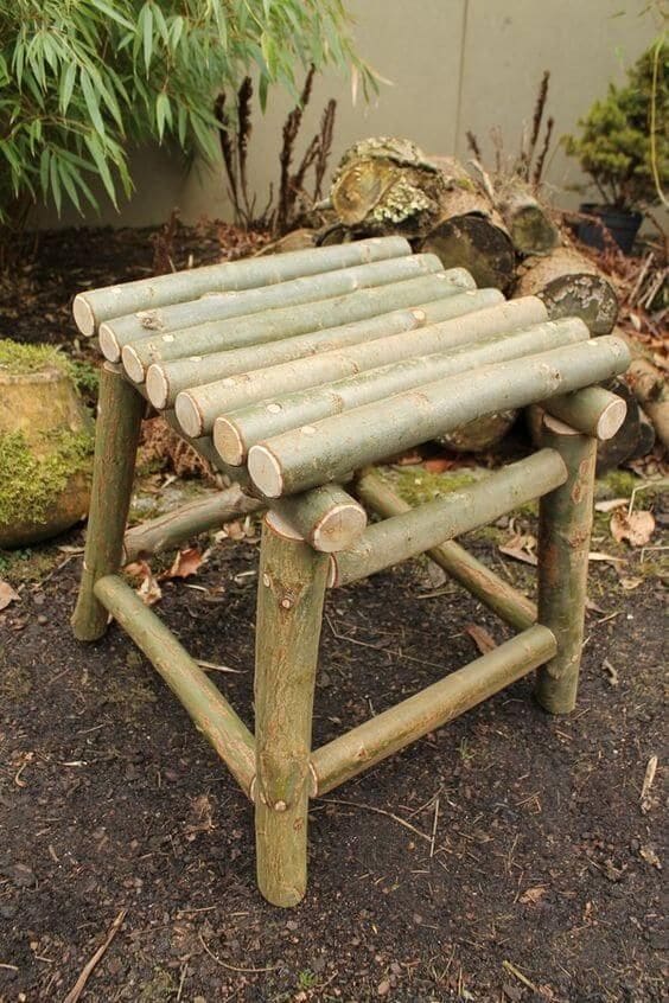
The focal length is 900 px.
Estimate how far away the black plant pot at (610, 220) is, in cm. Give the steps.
Edges: (578, 222), (638, 232)
True size ≈ 27.7 cm
Size in pixels = √((638 − 578)² + (232 − 222)²) = 61 px
Depth = focal length × true size / size in pixels = 900 × 27.7 / 61 = 408.7 cm
